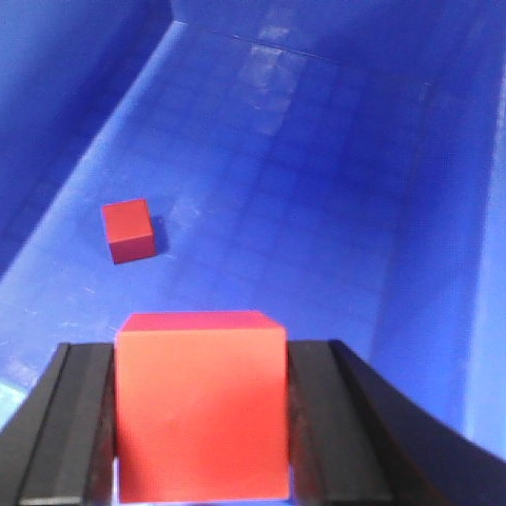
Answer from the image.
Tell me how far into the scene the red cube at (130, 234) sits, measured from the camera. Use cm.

39.8

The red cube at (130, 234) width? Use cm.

3.4

